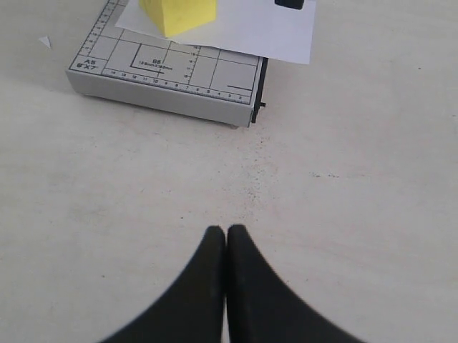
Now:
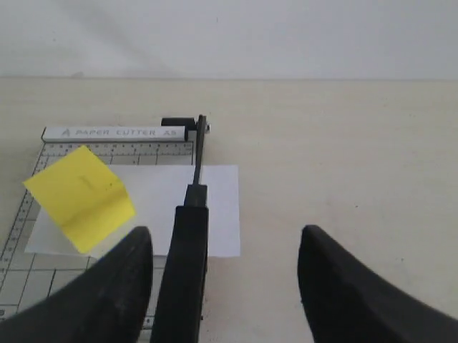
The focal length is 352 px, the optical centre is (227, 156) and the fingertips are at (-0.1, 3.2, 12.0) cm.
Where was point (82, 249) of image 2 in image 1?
[167, 32]
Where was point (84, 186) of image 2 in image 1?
out of view
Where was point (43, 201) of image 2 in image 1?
out of view
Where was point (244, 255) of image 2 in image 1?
[306, 72]
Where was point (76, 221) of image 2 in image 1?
out of view
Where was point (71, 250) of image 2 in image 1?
[155, 33]
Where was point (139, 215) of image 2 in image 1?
[219, 21]
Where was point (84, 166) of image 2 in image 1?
out of view
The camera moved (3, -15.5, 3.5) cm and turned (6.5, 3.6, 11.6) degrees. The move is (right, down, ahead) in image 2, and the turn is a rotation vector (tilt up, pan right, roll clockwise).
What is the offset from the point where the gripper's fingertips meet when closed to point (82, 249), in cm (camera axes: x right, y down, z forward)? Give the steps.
Same point in image 1: (167, 32)
Lens distortion: small
Without the rotation = (167, 32) rotated by (-6.5, -3.6, -11.6) degrees = (127, 90)
Shift in y = 90 - 249 = -159 px
Pixels from centre = 90 - 156 = -66 px
Depth = (focal length * move down - pixels from centre * move ahead) / shift = (352 * (-15.5) - (-66) * 3.5) / (-159) = (-5456 - (-231)) / (-159) = -5225 / (-159) = 32.9 cm
Right of the camera: about -13.4 cm
Down from the camera: about 8.6 cm
Offset = (right, down, depth) - fingertips = (-13.4, 8.6, 32.9) - (-0.1, 3.2, 12.0) = (-13.3, 5.4, 20.9) cm
Would closing now pinch that exact spot? no
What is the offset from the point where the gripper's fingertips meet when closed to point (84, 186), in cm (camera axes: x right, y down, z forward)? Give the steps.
Same point in image 1: out of view, so can't triangulate
Depth: about 31.0 cm
Right of the camera = (x - centre x) * depth / focal length = (84 - 227) * 31.0 / 352 = -12.6 cm
Down from the camera = (y - centre y) * depth / focal length = (186 - 156) * 31.0 / 352 = 2.6 cm
Offset = (right, down, depth) - fingertips = (-12.6, 2.6, 31.0) - (-0.1, 3.2, 12.0) = (-12.5, -0.6, 19.0) cm
Would closing now pinch that exact spot? no
